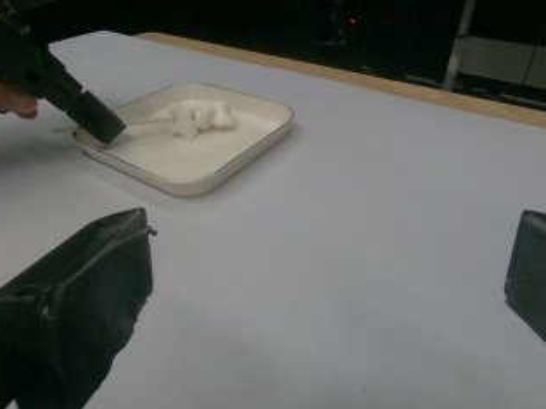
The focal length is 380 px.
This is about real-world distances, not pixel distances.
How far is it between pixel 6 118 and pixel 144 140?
0.532ft

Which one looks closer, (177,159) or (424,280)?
(424,280)

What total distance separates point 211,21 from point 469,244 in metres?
1.727

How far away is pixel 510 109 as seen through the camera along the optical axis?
1.394ft

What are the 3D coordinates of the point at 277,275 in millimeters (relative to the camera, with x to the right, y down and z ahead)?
(3, 41, 216)

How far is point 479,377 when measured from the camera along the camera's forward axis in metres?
0.164

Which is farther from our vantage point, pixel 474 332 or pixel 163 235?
pixel 163 235

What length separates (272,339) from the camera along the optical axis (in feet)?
0.603

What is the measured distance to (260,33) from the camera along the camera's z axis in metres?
1.677

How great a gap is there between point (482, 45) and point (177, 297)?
67.09 inches

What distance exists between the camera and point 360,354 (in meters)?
0.175

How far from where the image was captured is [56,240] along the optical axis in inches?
9.55

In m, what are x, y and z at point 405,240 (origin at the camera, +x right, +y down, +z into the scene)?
(0.084, 0.023, 0.234)

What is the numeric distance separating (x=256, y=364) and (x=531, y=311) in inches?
4.88

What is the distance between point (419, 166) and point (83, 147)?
0.271 metres

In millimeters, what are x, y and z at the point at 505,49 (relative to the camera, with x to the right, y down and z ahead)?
(919, -615, 1432)

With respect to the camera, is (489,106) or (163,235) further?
(489,106)

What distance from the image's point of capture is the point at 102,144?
1.099 feet

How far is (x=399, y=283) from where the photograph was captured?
0.680 ft

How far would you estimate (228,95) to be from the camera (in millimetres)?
385

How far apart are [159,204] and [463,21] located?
1.625 metres

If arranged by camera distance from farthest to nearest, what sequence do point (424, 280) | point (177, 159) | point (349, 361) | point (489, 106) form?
point (489, 106) > point (177, 159) > point (424, 280) > point (349, 361)

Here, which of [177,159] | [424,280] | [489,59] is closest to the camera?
[424,280]
